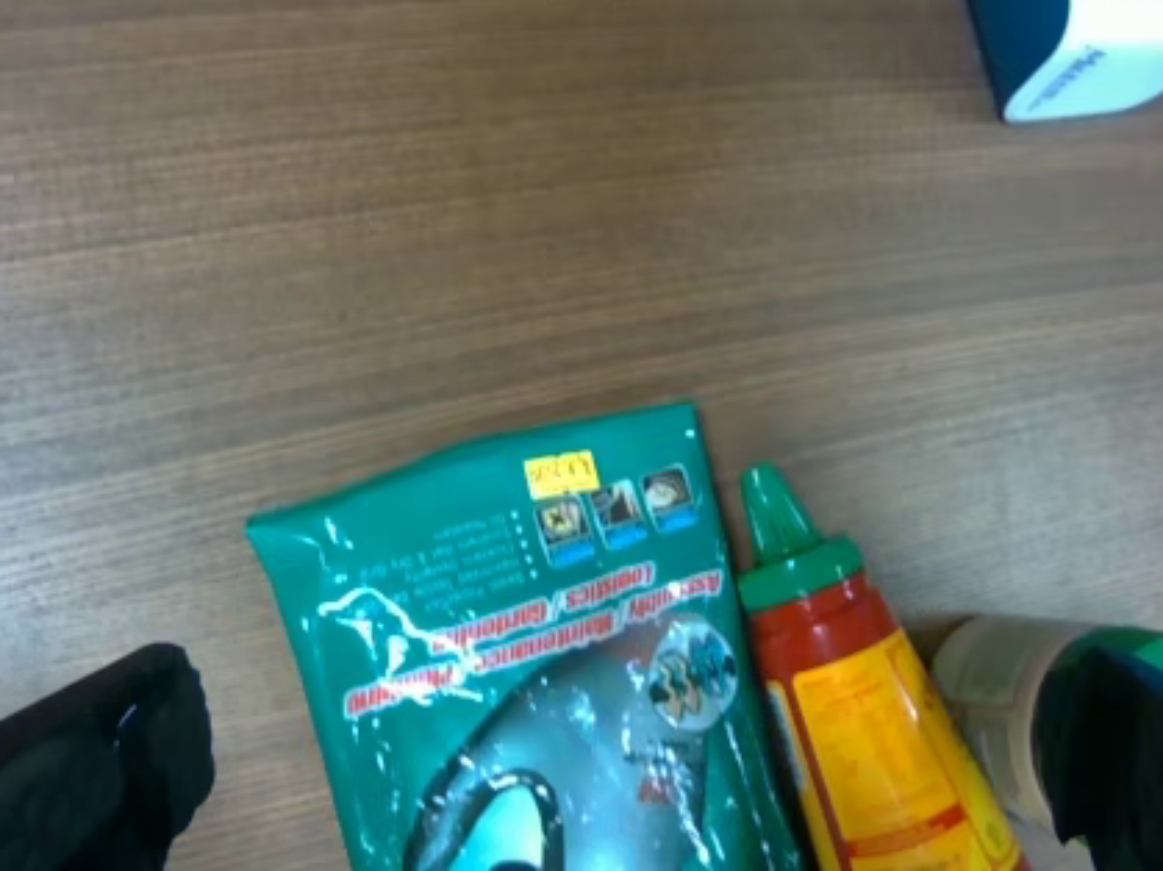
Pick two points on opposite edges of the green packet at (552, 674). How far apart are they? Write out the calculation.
Physical size ≈ 12.8 cm
Opposite edges: (317, 729), (741, 630)
Size in the image = √((741 − 317)² + (729 − 630)²) = 435 px
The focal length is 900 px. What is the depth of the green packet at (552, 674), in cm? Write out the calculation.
Depth = focal length × physical size / size in the image = 900 × 12.8 / 435 = 26.5 cm
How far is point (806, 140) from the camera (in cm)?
34.4
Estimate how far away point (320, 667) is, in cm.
24.9
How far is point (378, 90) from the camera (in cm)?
29.9
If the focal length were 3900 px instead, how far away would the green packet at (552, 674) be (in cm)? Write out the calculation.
Depth = focal length × physical size / size in the image = 3900 × 12.8 / 435 = 114.8 cm
